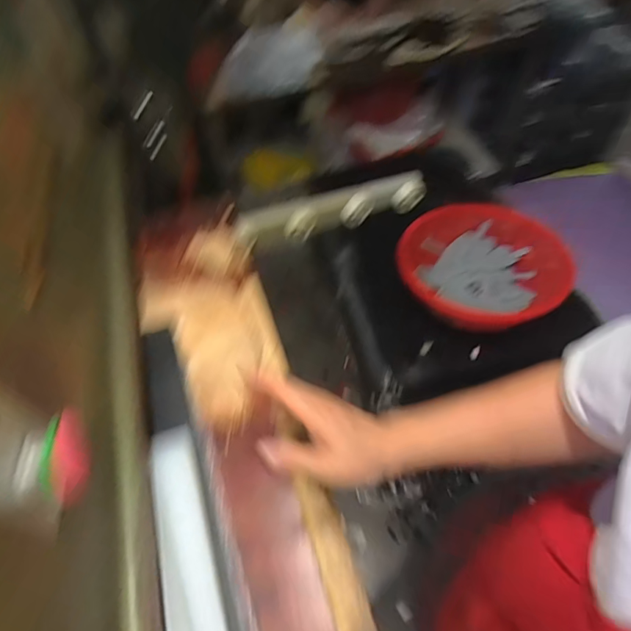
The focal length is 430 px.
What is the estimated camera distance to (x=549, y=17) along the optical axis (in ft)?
4.940

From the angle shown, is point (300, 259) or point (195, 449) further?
point (300, 259)

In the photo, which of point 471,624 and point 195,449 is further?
point 471,624

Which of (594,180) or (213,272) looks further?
(594,180)

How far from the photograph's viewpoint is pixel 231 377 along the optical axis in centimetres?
53.8

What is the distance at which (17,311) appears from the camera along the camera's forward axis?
13.81 inches

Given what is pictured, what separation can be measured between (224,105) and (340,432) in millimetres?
1220

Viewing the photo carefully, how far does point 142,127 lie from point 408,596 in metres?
1.261

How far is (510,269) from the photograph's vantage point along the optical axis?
3.746 ft

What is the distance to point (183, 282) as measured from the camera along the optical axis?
2.132ft

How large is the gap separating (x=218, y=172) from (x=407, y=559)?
1363mm

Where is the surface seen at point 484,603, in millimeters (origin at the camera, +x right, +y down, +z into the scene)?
(203, 346, 517)

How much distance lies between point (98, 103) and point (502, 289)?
3.173 feet

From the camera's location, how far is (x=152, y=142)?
3.192ft

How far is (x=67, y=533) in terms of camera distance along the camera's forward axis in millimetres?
373

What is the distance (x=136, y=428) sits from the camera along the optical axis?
1.494 feet

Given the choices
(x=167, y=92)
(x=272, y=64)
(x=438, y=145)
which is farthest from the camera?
(x=438, y=145)

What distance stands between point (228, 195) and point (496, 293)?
3.369ft

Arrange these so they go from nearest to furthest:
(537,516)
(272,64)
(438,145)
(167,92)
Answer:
(537,516) → (167,92) → (272,64) → (438,145)

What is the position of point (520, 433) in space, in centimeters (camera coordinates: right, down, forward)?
(17.3, 10.0, 36.7)

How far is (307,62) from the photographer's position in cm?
139.6

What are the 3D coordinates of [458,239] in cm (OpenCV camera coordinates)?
(38.7, -20.8, 118.8)

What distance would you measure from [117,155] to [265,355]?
497mm
